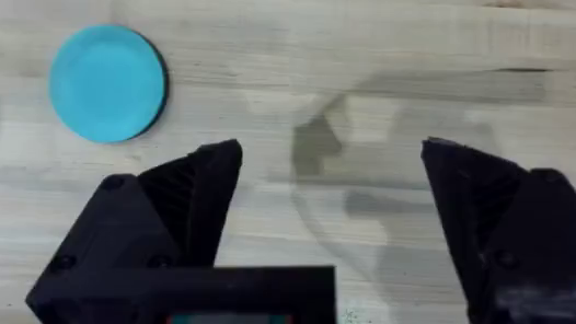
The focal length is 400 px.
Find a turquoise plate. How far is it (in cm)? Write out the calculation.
Position in the image: (108, 81)
Edge pixels: (48, 83), (168, 83)
Size in pixels = 168 - 48 = 120 px
Actual size ≈ 12.0 cm
Distance = focal length · actual size / size in pixels = 400 · 12.0 / 120 = 40.0 cm
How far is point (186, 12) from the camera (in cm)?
39.1
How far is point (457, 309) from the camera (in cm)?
39.0
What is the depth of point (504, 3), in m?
0.376
